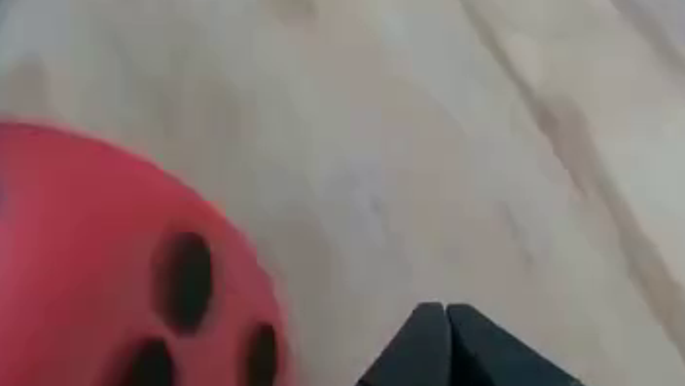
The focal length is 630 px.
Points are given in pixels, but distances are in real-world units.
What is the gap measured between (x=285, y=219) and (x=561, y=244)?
77 millimetres

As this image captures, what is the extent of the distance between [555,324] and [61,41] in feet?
0.61

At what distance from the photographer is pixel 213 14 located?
22.2cm

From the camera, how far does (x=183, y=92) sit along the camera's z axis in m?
0.21

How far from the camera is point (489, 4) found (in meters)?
0.21

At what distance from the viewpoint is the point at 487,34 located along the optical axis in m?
0.21

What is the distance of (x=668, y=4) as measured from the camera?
0.20m

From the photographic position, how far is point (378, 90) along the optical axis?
0.20m

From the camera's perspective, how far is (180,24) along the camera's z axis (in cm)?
22.1

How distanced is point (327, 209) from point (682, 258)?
98 mm

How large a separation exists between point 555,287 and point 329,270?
0.06 metres

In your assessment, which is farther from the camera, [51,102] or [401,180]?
[51,102]

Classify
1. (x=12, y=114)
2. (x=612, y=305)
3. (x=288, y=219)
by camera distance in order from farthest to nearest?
(x=12, y=114) > (x=288, y=219) > (x=612, y=305)

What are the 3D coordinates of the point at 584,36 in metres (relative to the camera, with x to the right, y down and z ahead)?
(0.079, -0.051, 0.201)

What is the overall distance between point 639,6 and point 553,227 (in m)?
0.09

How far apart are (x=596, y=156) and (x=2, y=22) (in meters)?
0.20

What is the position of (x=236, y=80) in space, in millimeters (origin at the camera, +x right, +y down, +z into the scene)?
(-34, -36, 207)

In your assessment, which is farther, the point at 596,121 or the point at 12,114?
the point at 12,114

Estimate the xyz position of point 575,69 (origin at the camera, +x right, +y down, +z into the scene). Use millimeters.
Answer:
(74, -39, 195)

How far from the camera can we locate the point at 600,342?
0.15 m

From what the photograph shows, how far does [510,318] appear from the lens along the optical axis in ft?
0.53

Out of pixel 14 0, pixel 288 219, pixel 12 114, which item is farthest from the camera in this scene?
pixel 14 0

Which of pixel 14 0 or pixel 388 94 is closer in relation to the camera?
pixel 388 94
